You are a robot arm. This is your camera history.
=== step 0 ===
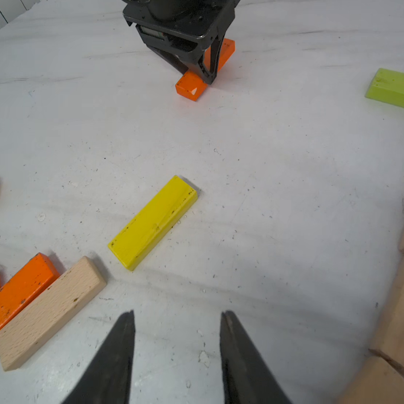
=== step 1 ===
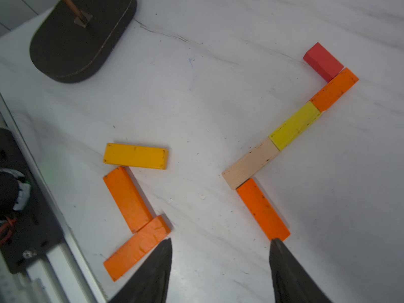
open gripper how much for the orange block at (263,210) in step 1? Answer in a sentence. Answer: The real width of the orange block at (263,210) in step 1 is roughly 30 millimetres.
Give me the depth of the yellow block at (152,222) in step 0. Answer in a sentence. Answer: Relative to the camera, the yellow block at (152,222) in step 0 sits at a depth of 221 millimetres.
